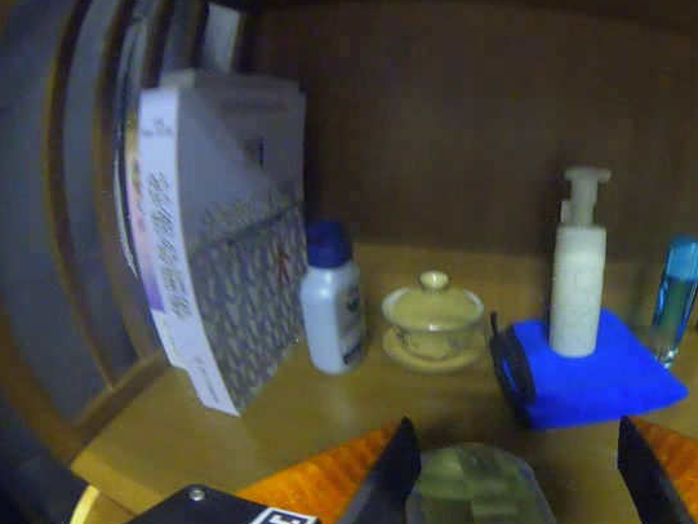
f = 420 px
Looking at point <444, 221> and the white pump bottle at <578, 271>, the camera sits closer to the white pump bottle at <578, 271>.
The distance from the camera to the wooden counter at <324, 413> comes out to 297 mm.
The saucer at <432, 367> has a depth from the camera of 326 mm.
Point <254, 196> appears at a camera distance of 307 mm.
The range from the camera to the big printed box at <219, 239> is 272 mm.
